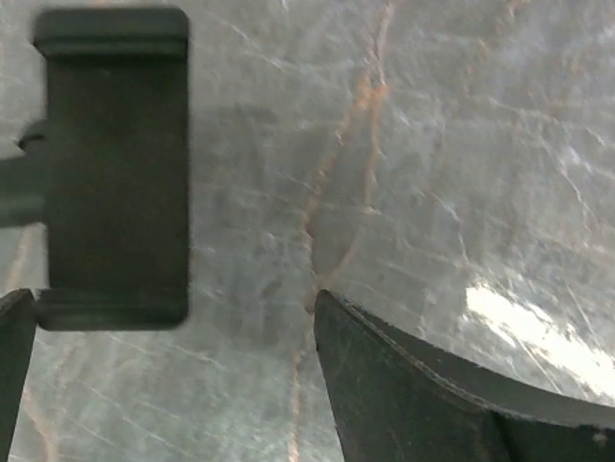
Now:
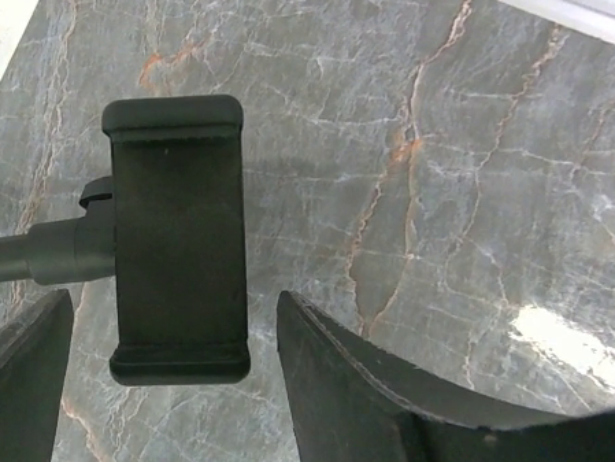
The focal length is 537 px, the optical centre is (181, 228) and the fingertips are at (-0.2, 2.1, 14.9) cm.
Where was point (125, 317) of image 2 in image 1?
[54, 255]
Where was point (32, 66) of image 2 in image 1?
out of view
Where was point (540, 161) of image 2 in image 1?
[509, 111]
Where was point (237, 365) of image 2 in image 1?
[174, 310]
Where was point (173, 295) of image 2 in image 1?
[110, 236]
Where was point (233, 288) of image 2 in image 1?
[175, 228]
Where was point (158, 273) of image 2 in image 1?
[93, 211]
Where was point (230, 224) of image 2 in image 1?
[175, 155]
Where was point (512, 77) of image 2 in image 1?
[485, 20]
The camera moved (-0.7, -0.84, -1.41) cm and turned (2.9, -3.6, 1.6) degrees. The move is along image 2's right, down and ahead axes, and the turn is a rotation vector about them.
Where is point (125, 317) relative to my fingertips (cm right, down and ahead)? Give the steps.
Match in image 1: (54, 255)
Lens distortion: small
With the camera's turn undone = (54, 255) rotated by (-2.9, 3.6, -1.6) degrees = (90, 285)
Shift in x = 90 - 125 = -35 px
Pixels from centre = 90 - 181 = -91 px
Depth = (focal length × move right - pixels from centre × move ahead) / shift = (537 × (-0.7) - (-91) × (-1.41)) / (-35) = (-375.9 - 128.31) / (-35) = -504.21 / (-35) = 14.4 cm
Right of the camera = (x - centre x) × depth / focal length = (125 - 181) × 14.4 / 537 = -1.5 cm
Down from the camera = (y - centre y) × depth / focal length = (317 - 228) × 14.4 / 537 = 2.4 cm
From the fingertips = (right, down, depth) - fingertips = (-1.5, 2.4, 14.4) - (-0.2, 2.1, 14.9) = (-1.3, 0.3, -0.5) cm
Would the fingertips close on that exact spot? yes
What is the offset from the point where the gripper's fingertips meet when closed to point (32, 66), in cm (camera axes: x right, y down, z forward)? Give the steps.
Match in image 1: out of view, so can't triangulate
Depth ≈ 23.9 cm
Right of the camera = (x - centre x) × depth / focal length = (32 - 181) × 23.9 / 537 = -6.6 cm
Down from the camera = (y - centre y) × depth / focal length = (66 - 228) × 23.9 / 537 = -7.2 cm
From the fingertips = (right, down, depth) - fingertips = (-6.6, -7.2, 23.9) - (-0.2, 2.1, 14.9) = (-6.4, -9.3, 9.0) cm
Would the fingertips close on that exact spot? no
